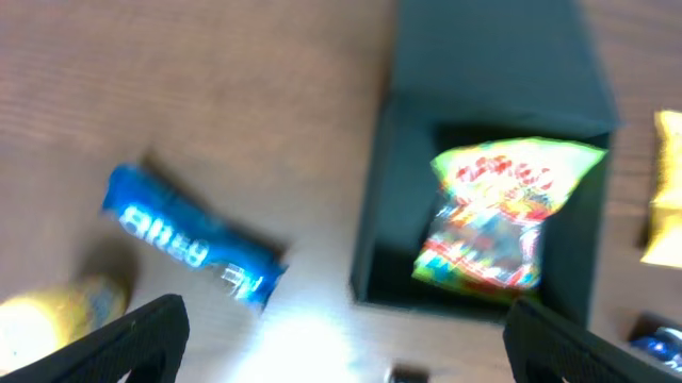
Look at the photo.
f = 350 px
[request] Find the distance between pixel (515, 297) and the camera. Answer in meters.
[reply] Around 0.330 m.
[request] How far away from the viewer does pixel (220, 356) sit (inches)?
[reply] Around 13.6 in.
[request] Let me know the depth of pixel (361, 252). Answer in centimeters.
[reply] Around 31.2 cm.
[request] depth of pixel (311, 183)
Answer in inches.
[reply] Around 14.0 in.
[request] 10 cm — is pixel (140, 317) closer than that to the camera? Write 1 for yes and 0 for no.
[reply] 1
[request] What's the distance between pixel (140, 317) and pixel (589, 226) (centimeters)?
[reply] Around 33.6 cm.
